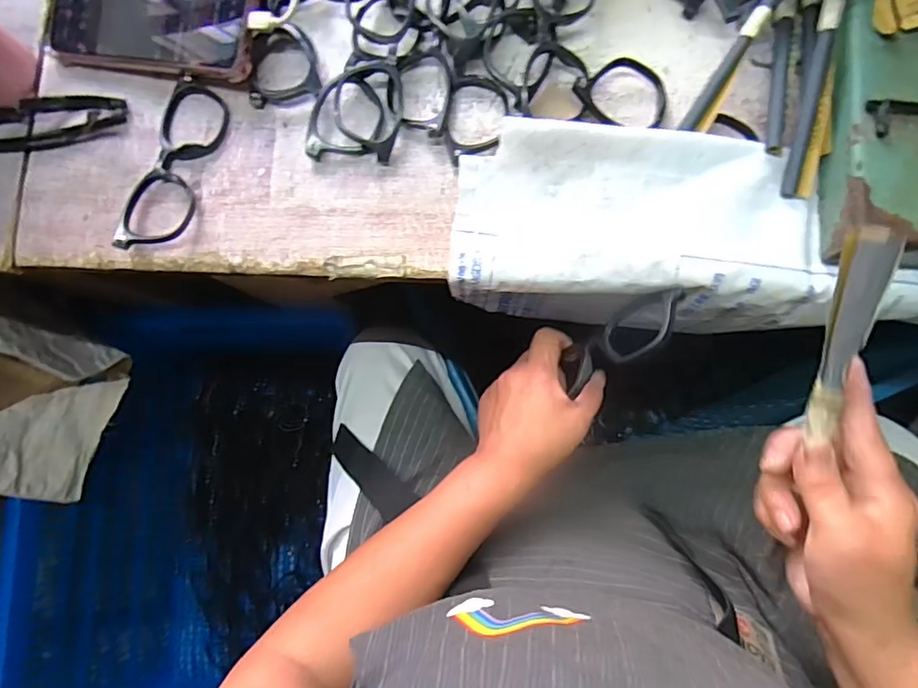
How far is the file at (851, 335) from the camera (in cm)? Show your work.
Edge pixels: (887, 227), (809, 442)
Physical size ≈ 11.4 cm
Apparent size = √((887 - 809)² + (442 - 227)²) = 229 px
Focal length ≈ 550 px
Depth = focal length · physical size / apparent size = 550 · 11.4 / 229 = 27.4 cm
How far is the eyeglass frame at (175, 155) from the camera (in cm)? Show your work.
Edge pixels: (193, 79), (122, 249)
Physical size ≈ 13.1 cm
Apparent size = √((193 - 122)² + (249 - 79)²) = 184 px
Depth = focal length · physical size / apparent size = 550 · 13.1 / 184 = 39.2 cm
